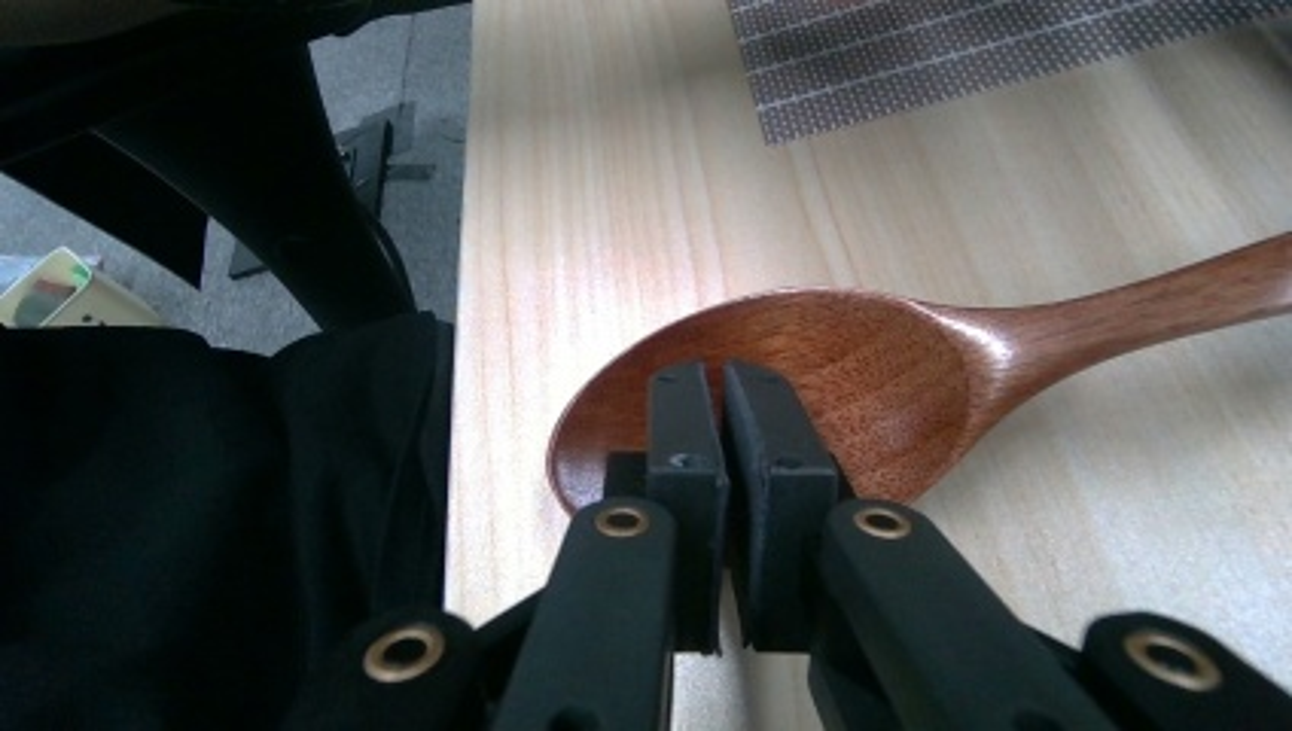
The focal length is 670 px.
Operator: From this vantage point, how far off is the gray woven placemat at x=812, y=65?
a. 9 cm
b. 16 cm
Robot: b
